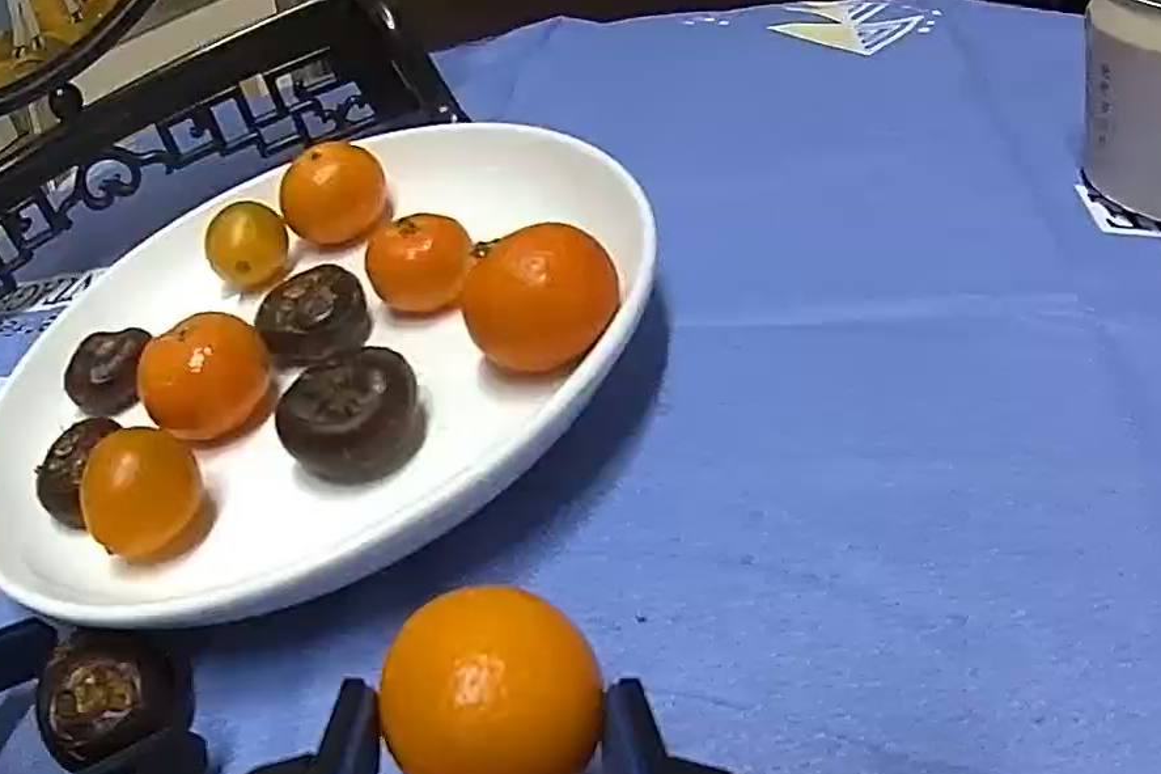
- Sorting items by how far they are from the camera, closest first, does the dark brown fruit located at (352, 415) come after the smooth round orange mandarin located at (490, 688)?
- yes
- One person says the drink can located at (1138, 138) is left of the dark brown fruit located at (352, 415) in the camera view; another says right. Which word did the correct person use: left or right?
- right
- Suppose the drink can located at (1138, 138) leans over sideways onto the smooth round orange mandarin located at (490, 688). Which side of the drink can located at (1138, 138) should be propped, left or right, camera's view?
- left
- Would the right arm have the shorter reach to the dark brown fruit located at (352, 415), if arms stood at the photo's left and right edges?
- no
